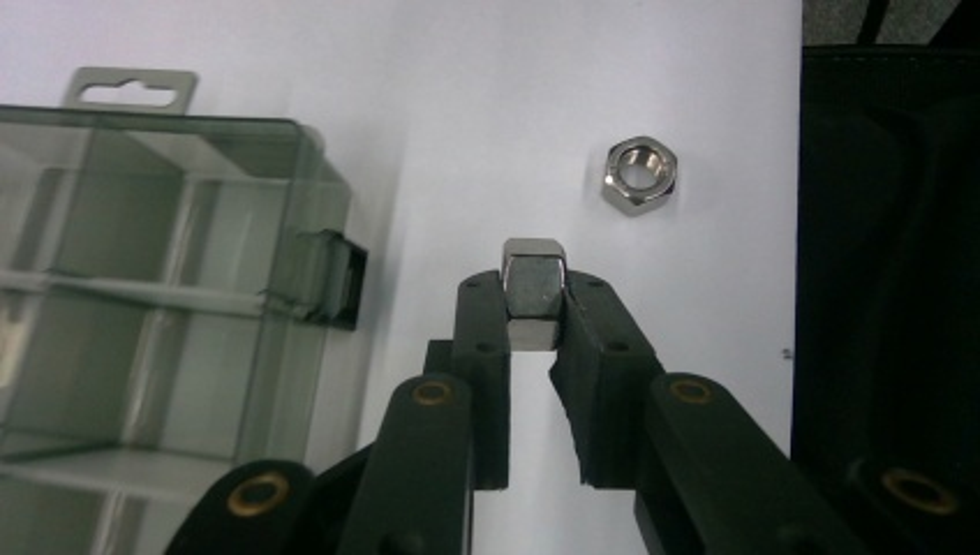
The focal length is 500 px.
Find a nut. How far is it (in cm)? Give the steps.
Pixel: (641, 165)
Edges: (640, 137), (640, 211)
Span in pixels = 211 - 137 = 74 px
Actual span ≈ 2.3 cm
Depth = focal length × actual span / span in pixels = 500 × 2.3 / 74 = 15.5 cm
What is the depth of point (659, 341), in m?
0.15
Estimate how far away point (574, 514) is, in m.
0.15
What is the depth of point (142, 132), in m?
0.15
